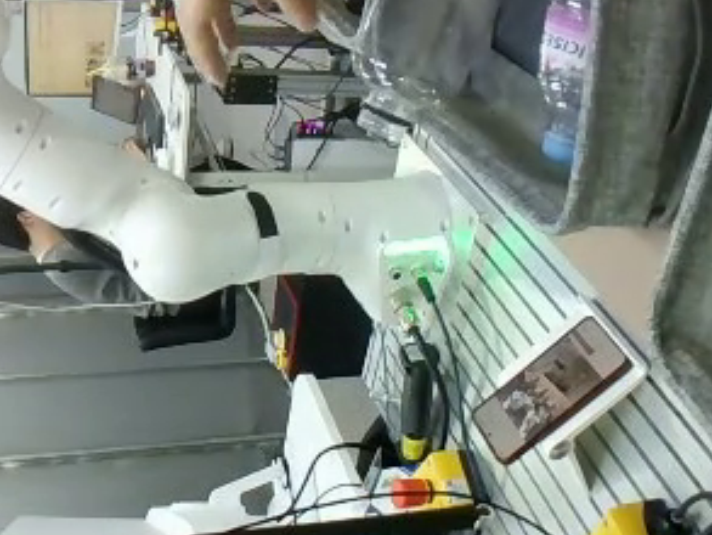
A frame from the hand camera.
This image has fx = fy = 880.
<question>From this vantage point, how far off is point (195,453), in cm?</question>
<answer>about 396.9 centimetres</answer>
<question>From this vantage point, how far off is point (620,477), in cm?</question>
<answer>about 75.9 centimetres</answer>
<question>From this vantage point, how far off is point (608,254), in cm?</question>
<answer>about 56.6 centimetres</answer>
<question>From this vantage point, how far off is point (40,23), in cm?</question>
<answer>about 290.5 centimetres</answer>
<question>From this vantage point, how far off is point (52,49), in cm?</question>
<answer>about 297.1 centimetres</answer>
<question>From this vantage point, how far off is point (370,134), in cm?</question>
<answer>about 247.1 centimetres</answer>
